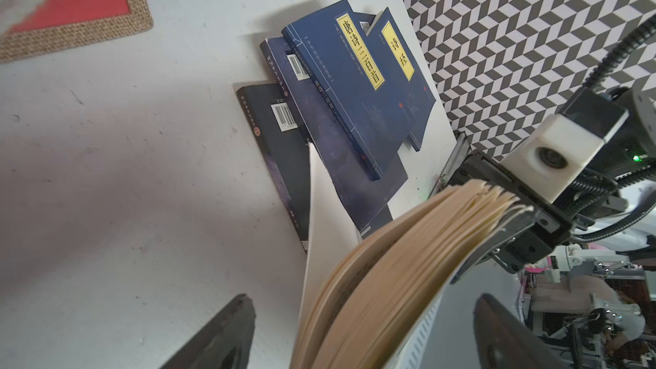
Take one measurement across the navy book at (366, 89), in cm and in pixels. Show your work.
True span ≈ 19.9 cm
Opposite edges: (317, 11), (401, 144)
Span in the image = √((401 − 317)² + (144 − 11)²) = 157 px
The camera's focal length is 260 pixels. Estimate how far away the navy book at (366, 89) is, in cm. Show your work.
Depth = focal length × true span ÷ span in the image = 260 × 19.9 ÷ 157 = 33.0 cm
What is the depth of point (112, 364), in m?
0.162
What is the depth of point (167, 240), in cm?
19.8
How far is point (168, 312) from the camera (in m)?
0.188
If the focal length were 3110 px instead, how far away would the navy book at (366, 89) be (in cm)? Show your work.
Depth = focal length × true span ÷ span in the image = 3110 × 19.9 ÷ 157 = 394.2 cm
